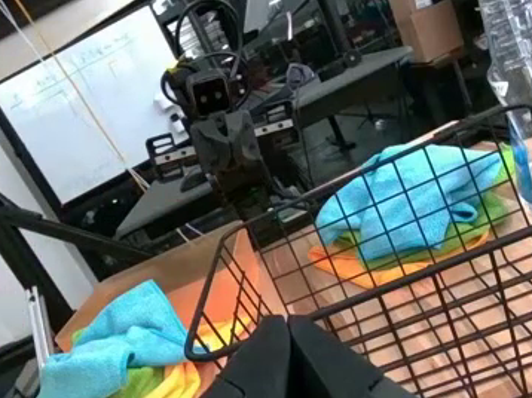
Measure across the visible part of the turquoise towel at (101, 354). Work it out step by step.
Real size ≈ 15.2 cm
Endpoints: (40, 388), (175, 314)
Apparent size = √((175 − 40)² + (388 − 314)²) = 154 px
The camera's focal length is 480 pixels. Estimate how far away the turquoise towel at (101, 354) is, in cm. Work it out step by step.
Distance from the camera = focal length × real size ÷ apparent size = 480 × 15.2 ÷ 154 = 47.4 cm
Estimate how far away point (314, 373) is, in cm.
7.8
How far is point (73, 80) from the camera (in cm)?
353.7
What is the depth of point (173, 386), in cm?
46.1
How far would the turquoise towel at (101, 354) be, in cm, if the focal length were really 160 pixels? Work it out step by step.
Distance from the camera = focal length × real size ÷ apparent size = 160 × 15.2 ÷ 154 = 15.8 cm
